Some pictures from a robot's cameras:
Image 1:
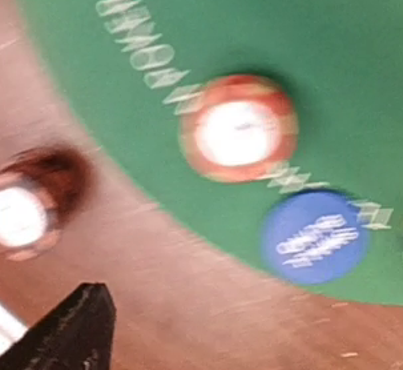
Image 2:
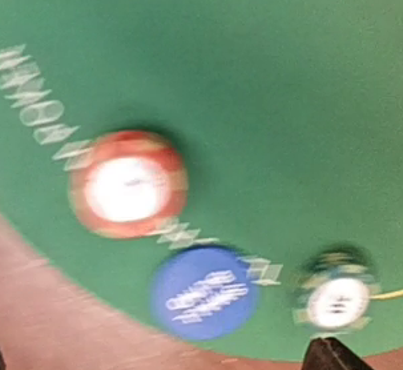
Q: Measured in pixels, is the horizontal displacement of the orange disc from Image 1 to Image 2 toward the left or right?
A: Left
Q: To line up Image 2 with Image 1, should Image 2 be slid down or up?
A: Up
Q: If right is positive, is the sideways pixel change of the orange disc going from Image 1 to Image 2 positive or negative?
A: Negative
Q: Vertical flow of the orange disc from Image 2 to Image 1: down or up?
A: Up
